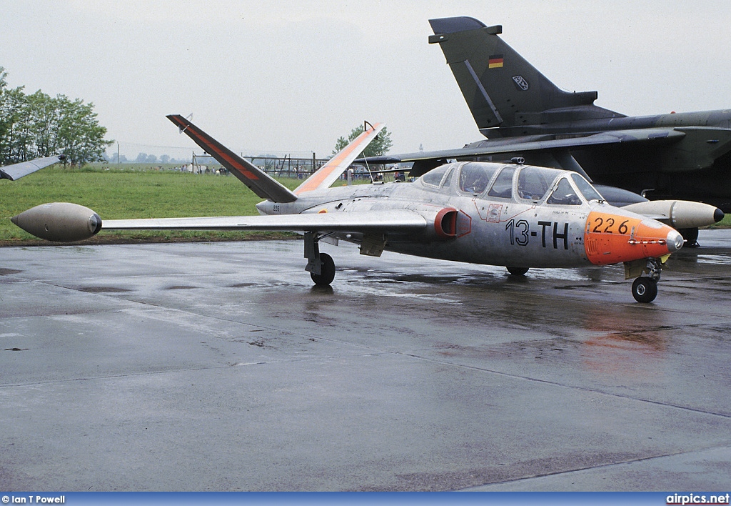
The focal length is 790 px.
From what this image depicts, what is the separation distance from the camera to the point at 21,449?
14.2 ft

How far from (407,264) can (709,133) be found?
26.7 feet

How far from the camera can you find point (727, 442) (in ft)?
15.0

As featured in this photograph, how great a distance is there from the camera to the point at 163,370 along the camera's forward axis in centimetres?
639

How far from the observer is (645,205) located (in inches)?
571

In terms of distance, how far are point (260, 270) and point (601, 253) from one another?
671cm

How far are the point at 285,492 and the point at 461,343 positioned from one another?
422 centimetres

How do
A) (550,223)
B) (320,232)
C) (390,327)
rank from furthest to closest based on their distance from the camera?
(320,232) → (550,223) → (390,327)

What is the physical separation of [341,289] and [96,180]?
106ft

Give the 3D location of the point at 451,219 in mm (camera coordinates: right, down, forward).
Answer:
(1340, -528, 12359)

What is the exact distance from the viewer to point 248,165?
14.6 metres

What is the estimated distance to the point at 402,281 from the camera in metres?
13.4

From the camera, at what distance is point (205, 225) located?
448 inches

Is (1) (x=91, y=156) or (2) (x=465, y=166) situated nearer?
(2) (x=465, y=166)

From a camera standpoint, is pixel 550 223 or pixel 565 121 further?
pixel 565 121

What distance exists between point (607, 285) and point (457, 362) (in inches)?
276

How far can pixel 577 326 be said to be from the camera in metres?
8.87

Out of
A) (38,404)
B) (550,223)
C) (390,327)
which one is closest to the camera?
(38,404)

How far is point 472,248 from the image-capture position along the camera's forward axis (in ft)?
40.0

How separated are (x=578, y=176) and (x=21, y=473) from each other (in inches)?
363

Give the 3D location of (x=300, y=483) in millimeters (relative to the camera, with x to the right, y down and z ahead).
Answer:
(-316, 1125, 3879)

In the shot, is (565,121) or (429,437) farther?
(565,121)

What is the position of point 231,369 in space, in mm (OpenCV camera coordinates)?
(-1088, 949, 6449)
